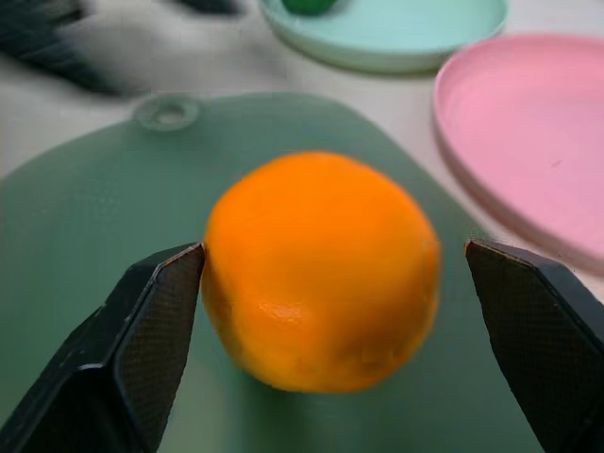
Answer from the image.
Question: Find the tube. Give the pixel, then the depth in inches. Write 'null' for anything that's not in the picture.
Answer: null

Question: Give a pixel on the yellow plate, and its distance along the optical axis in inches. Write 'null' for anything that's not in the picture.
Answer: null

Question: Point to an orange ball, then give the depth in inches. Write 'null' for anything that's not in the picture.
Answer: (321, 269), 3 inches

